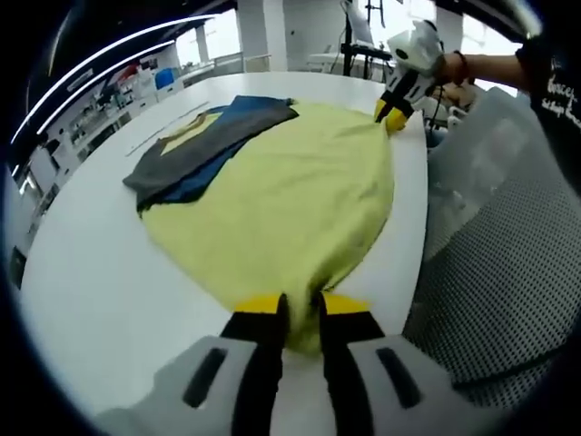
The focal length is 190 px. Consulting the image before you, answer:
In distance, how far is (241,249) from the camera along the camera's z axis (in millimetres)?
152

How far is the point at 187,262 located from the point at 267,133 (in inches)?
8.57

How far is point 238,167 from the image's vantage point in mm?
222

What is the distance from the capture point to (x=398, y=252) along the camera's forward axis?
0.470 feet

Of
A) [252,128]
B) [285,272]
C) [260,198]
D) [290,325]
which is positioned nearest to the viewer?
[290,325]

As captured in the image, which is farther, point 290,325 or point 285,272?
point 285,272

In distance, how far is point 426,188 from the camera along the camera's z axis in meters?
0.19

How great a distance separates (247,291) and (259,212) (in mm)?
75

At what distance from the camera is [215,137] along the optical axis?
0.27 metres

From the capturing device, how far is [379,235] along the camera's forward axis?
0.15m

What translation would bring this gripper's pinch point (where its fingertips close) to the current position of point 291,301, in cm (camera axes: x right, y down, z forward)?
(-0.2, 0.6, -0.7)

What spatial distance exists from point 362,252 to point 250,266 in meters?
0.09

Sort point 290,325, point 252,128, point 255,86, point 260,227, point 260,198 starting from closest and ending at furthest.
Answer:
point 290,325
point 260,227
point 260,198
point 252,128
point 255,86

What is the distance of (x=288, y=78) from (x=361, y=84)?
26.5 centimetres

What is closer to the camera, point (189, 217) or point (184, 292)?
point (184, 292)

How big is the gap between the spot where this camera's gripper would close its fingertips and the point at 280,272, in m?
0.02

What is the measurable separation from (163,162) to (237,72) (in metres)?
2.66

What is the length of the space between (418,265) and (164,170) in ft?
1.07

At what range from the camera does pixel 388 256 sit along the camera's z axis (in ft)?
0.47

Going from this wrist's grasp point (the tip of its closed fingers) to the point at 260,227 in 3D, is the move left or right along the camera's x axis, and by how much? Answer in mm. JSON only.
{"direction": "left", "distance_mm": 31}

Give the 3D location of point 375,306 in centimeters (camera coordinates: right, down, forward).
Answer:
(5.4, 6.5, 11.9)

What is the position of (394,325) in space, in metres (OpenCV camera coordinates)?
(0.068, 0.079, 0.108)

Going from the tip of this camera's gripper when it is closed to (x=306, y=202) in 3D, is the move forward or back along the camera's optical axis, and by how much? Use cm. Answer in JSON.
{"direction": "forward", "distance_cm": 5.7}

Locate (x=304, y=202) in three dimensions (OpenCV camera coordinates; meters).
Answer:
(0.005, -0.012, 0.181)

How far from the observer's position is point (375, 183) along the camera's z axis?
0.637 ft

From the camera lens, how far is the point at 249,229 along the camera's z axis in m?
0.16

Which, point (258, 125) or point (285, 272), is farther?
point (258, 125)
